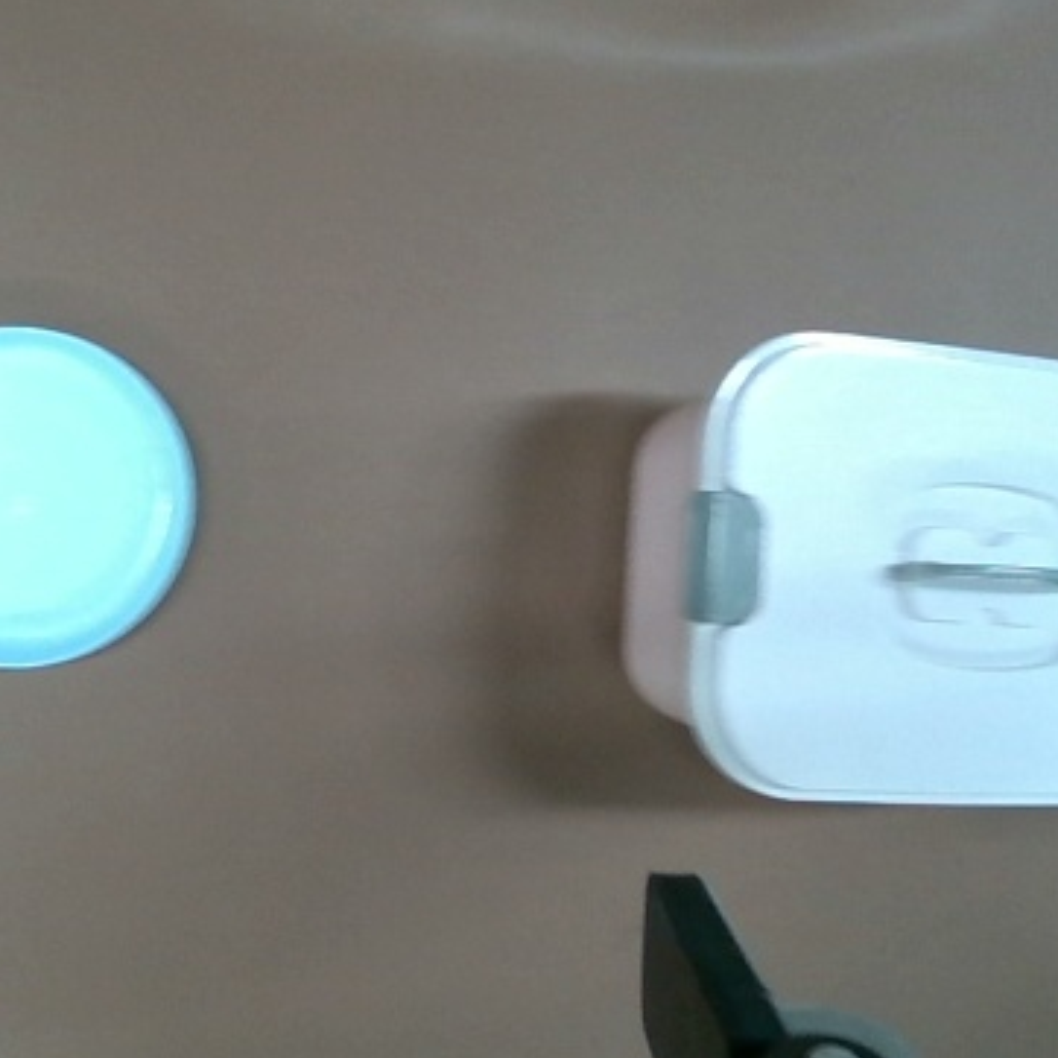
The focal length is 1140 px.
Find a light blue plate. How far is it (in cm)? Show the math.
Pixel: (10, 469)
Edge pixels: (13, 328), (13, 667)
Size in pixels = 667 - 328 = 339 px
Real size ~ 18.5 cm
Depth = focal length * real size / size in pixels = 1140 * 18.5 / 339 = 62.2 cm
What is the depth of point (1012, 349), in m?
0.783
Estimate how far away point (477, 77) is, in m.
0.699
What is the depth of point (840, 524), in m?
0.575
